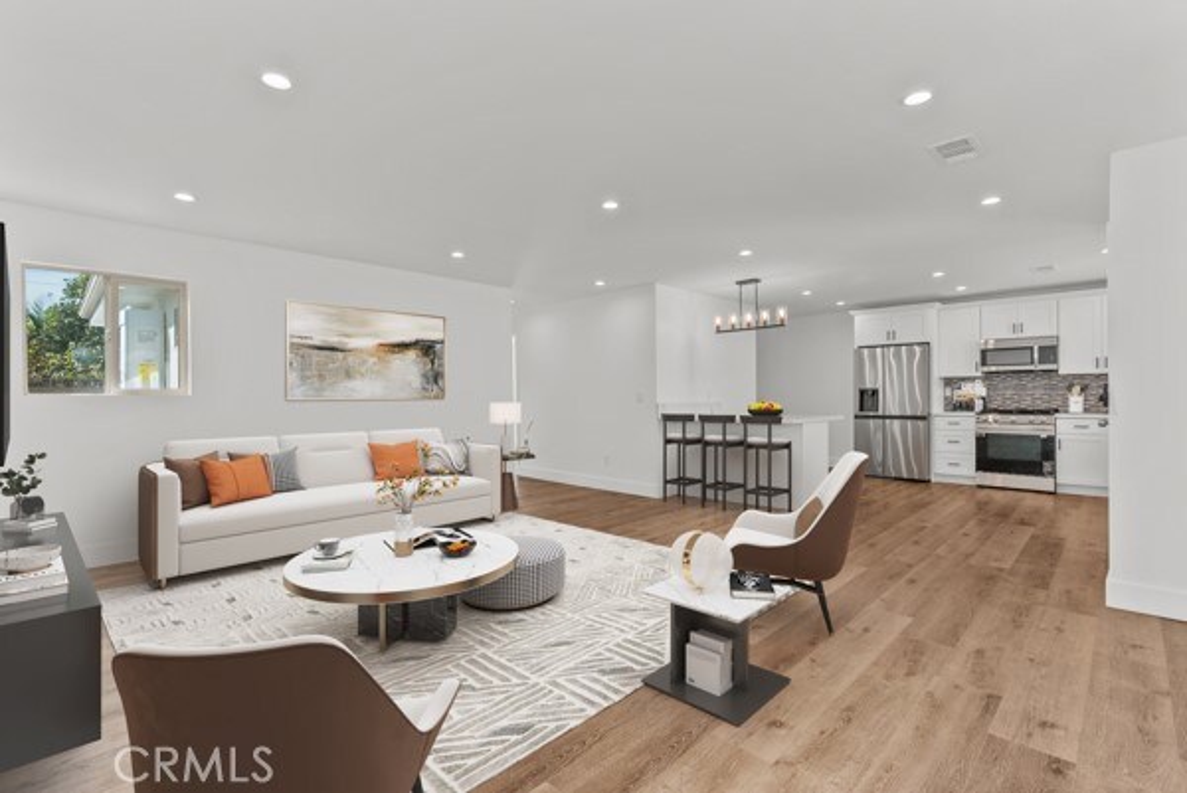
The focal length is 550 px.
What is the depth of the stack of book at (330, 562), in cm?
273.9
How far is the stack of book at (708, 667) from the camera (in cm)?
229.9
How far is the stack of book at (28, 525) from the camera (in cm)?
256.0
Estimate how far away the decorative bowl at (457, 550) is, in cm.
293.2
